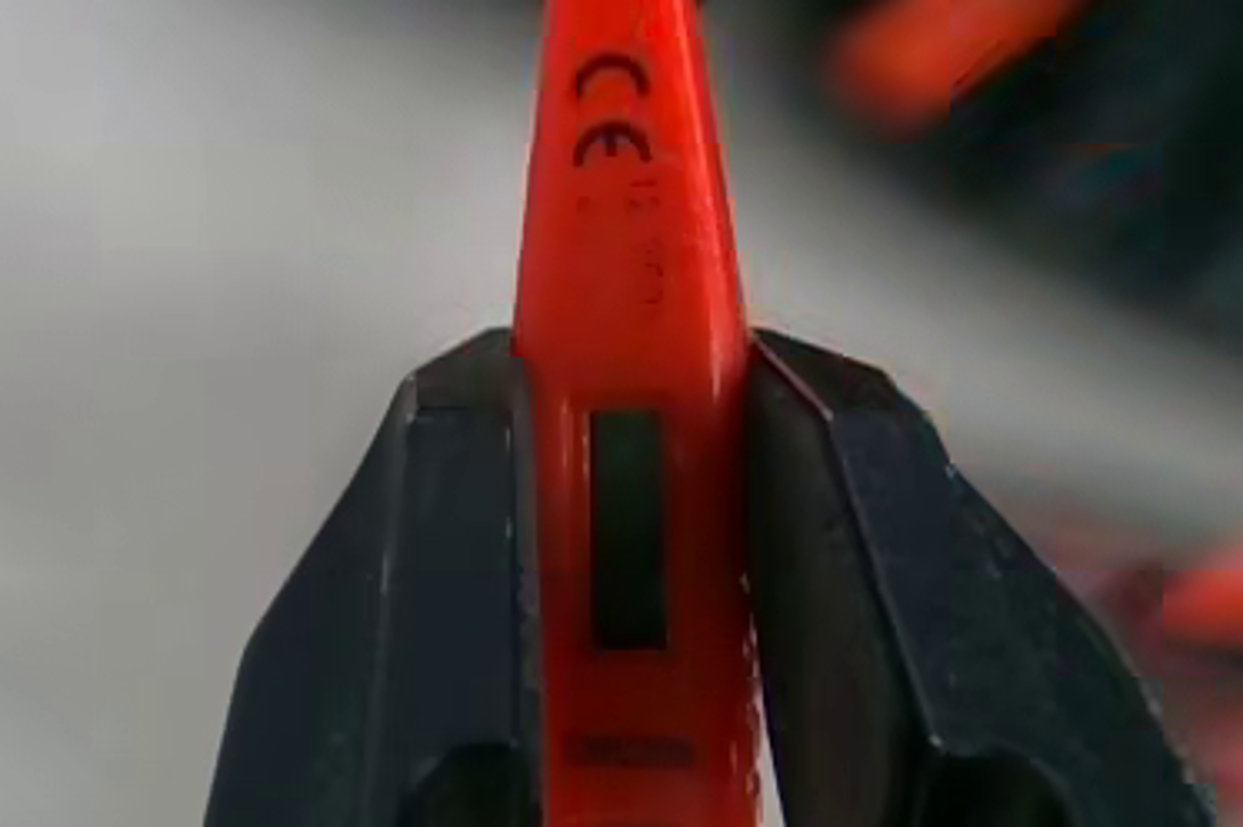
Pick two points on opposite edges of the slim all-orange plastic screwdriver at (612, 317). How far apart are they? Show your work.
Physical size ≈ 1.5 cm
Endpoints: (514, 320), (740, 315)
Size in pixels = √((740 − 514)² + (320 − 315)²) = 226 px
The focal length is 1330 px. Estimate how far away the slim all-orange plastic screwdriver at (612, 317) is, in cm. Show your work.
Depth = focal length × physical size / size in pixels = 1330 × 1.5 / 226 = 8.8 cm
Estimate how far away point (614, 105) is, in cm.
9.0
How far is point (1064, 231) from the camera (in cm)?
18.2
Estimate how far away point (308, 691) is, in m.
0.062
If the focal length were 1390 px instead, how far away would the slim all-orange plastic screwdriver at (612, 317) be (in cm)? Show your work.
Depth = focal length × physical size / size in pixels = 1390 × 1.5 / 226 = 9.2 cm
